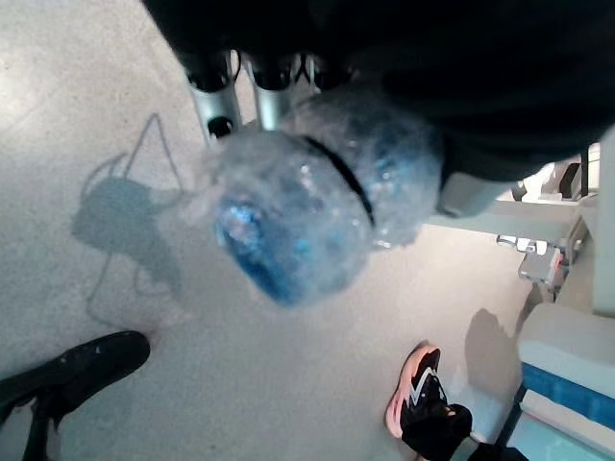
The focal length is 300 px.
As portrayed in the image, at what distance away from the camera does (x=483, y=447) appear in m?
0.72

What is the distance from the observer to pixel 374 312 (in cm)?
77.5

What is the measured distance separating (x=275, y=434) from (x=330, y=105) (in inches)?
28.60

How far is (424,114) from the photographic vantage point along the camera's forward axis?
0.07m

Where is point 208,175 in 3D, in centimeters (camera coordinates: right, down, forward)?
(-2.9, -1.9, 8.2)

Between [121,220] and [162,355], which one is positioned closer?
[121,220]

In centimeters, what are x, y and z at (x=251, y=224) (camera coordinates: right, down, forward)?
(-1.6, -0.6, 7.7)

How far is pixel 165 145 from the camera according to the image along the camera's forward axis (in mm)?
444

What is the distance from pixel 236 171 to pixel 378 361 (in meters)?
0.84

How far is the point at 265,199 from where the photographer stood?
0.08 meters

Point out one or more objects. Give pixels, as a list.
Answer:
- plastic bag [308,206]

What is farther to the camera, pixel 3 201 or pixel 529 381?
pixel 3 201

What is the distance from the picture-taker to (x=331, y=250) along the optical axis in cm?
8.4

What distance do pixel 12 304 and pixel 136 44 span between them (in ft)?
1.24

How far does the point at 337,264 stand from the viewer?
3.67 inches

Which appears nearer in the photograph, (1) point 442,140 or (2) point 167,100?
(1) point 442,140

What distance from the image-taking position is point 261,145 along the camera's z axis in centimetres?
8.2

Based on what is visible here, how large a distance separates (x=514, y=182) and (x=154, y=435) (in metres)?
0.62
